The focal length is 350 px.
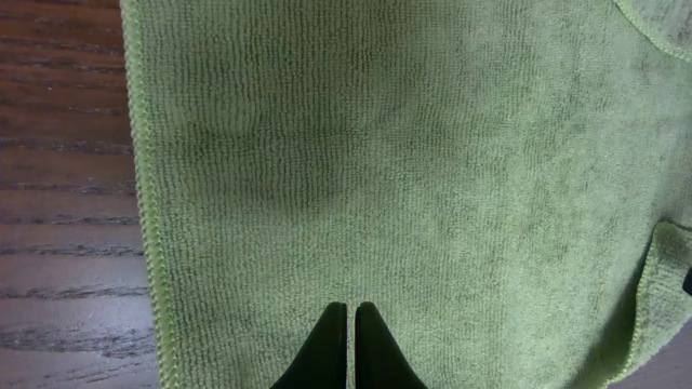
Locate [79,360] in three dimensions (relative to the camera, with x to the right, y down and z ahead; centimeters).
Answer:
(-8.9, 5.5, 11.5)

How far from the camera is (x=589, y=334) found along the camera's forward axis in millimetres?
186

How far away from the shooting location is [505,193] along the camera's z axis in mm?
153

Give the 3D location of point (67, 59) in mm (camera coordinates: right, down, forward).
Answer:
(-80, -38, 99)

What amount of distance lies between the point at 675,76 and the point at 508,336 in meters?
0.15

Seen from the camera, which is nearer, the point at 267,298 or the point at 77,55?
the point at 77,55

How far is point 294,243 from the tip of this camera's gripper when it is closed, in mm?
42

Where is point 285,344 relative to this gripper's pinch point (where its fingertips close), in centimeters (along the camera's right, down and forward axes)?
(-2.3, 2.4, 3.9)

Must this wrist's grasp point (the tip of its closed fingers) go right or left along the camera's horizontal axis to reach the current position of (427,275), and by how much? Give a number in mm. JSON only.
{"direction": "right", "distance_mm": 34}

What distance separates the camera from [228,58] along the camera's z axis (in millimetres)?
110

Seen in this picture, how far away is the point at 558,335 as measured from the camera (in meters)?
0.18

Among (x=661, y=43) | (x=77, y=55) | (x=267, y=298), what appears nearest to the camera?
(x=77, y=55)

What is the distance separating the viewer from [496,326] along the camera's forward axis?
0.545 ft

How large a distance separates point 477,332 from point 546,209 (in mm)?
66

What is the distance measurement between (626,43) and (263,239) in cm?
18.2

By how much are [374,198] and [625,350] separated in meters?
0.17

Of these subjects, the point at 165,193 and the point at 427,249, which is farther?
the point at 427,249

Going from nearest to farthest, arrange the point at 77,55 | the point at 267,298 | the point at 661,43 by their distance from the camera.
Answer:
the point at 77,55 → the point at 267,298 → the point at 661,43

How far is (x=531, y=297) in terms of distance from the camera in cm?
16.9

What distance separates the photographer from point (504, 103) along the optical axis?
0.14 m

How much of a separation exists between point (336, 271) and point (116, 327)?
7.7 cm

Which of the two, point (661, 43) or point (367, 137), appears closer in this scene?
point (367, 137)

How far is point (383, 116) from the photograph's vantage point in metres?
0.13

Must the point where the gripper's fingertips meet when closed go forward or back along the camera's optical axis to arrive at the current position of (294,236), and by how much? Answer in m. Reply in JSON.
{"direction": "forward", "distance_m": 0.033}

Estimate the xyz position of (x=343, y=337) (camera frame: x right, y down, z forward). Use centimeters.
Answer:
(-0.1, 3.2, 7.8)

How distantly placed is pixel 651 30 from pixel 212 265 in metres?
0.22

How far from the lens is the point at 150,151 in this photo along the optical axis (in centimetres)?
10.8
